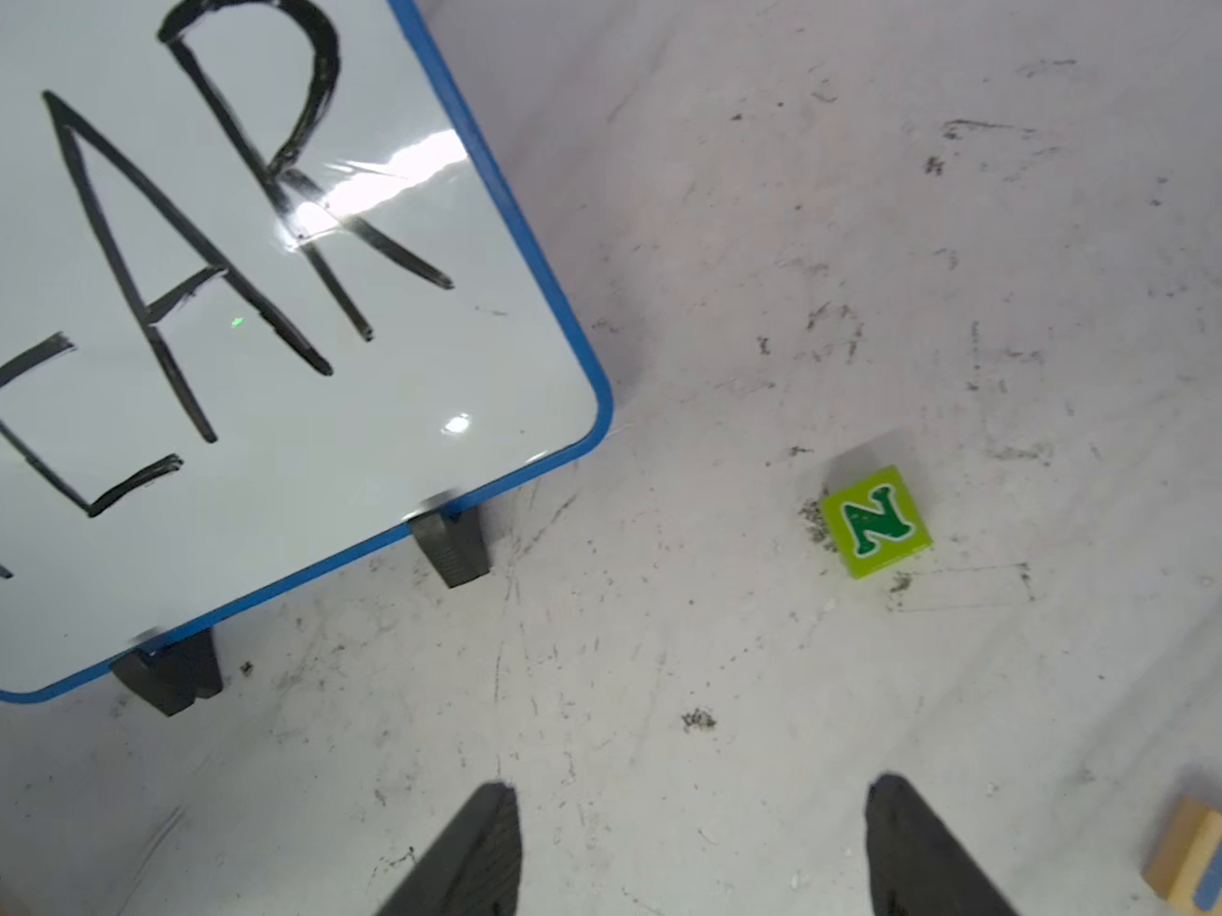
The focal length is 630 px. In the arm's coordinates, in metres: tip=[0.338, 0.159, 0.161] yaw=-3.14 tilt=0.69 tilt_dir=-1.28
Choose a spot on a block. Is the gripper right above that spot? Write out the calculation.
Block: pixel (1215, 871)
Going straight down, the gripper lands at: (779, 683)
Gap right in the picture ≈ 0.130 m
Gap up in the picture ≈ -0.044 m
Picture right, in the arm's axes = (cos(yaw), sin(yaw)) = (cos(-3.14), sin(-3.14)) = (-1.000, -0.002)
Picture up, in the arm's axes = (-sin(yaw), cos(yaw)) = (0.002, -1.000)
Move = gap right · picture right + gap up · picture up = 0.130 · (-1.000, -0.002) + (-0.044) · (0.002, -1.000) = (-0.130, 0.044) m
Goal = tip + move = (0.338, 0.159) + (-0.130, 0.044) = (0.208, 0.203) m
Length of the move = √((-0.130)² + 0.044²) = 0.137 m
Lined up (within 0.02 m)? 0.137 ≥ 0.02, so no
